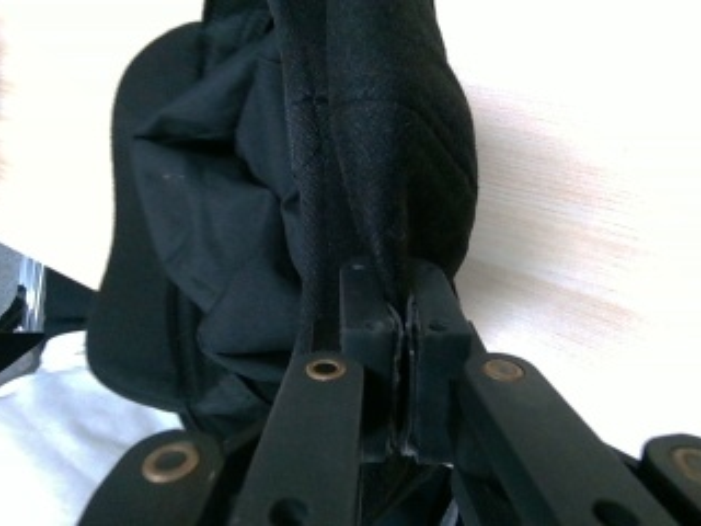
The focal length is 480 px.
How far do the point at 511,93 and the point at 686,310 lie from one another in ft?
0.404

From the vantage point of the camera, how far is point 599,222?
0.706 feet

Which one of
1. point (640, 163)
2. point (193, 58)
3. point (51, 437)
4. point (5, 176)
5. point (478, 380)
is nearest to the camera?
point (478, 380)

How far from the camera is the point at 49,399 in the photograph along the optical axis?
1.223 feet

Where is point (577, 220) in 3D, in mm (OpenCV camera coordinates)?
(104, -20, 219)

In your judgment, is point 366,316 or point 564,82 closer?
point 366,316

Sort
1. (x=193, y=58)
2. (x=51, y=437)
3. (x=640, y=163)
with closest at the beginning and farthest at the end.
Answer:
1. (x=640, y=163)
2. (x=193, y=58)
3. (x=51, y=437)

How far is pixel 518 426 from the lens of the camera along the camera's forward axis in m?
0.061

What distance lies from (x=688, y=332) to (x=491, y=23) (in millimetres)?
165

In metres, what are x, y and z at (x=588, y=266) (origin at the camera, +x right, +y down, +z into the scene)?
(0.109, 0.002, 0.219)

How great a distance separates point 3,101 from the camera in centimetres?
39.1

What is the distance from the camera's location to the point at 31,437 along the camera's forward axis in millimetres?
340

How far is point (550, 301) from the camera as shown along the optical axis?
22.7 cm

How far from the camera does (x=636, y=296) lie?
0.212 metres

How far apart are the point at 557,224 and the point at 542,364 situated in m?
0.068

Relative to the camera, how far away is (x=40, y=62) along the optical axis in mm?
367

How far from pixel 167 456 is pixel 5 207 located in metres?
0.448

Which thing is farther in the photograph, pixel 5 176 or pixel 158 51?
pixel 5 176

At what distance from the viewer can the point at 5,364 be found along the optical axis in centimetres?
55.2

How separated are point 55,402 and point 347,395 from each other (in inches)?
15.47

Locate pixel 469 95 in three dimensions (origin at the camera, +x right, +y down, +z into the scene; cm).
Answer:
(5.8, -8.2, 23.3)

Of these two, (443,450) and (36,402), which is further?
(36,402)

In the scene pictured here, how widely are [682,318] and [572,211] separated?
0.064 metres
